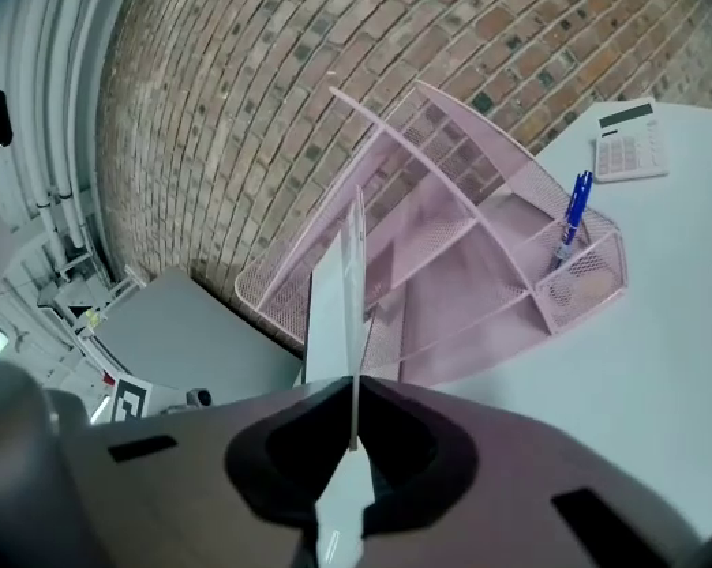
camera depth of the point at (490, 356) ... 0.207 m
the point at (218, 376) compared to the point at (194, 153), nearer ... The point at (194, 153)
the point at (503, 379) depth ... 0.182 m
